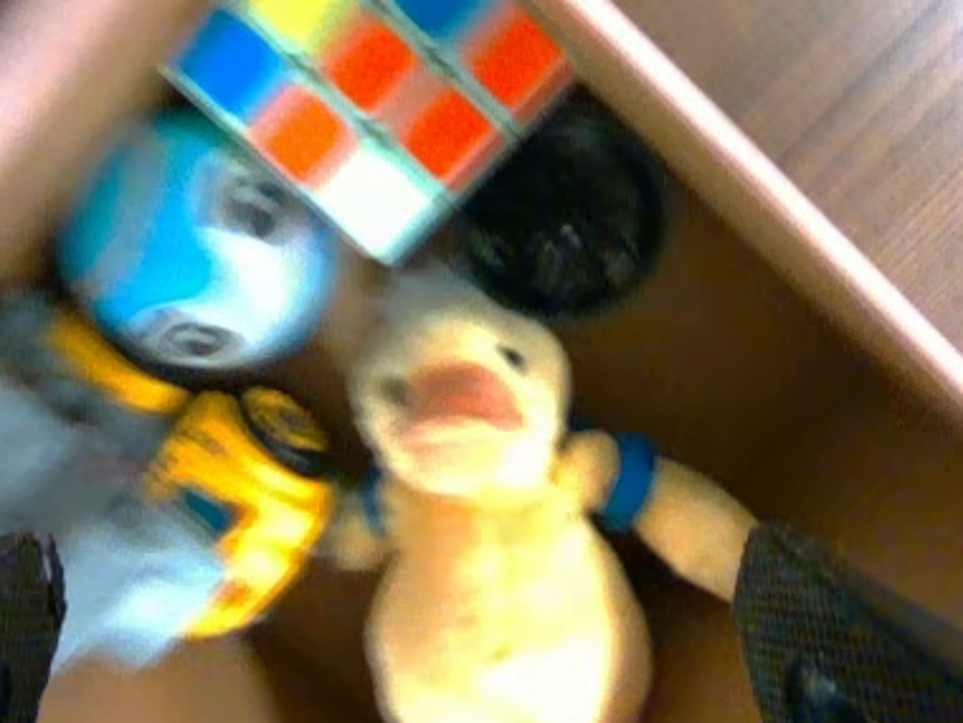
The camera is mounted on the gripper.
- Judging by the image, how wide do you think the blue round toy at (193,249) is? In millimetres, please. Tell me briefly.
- 57 millimetres wide.
